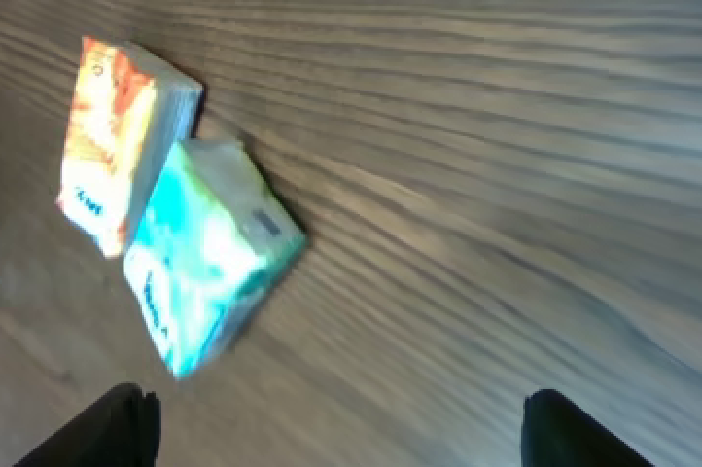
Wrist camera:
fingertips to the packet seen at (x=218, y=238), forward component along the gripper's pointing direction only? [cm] About 10.1 centimeters along the axis.
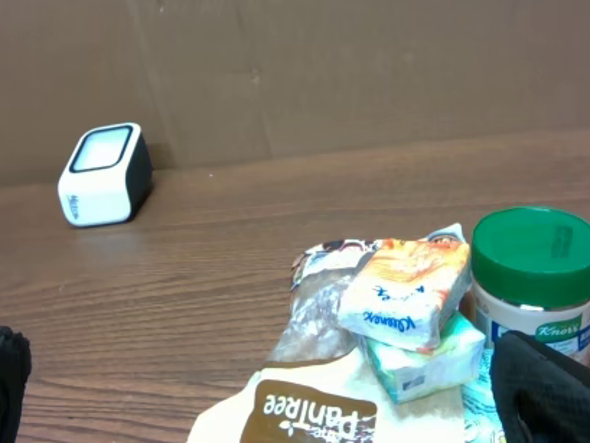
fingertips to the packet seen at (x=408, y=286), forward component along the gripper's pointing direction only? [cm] About 12.1 centimeters along the axis.
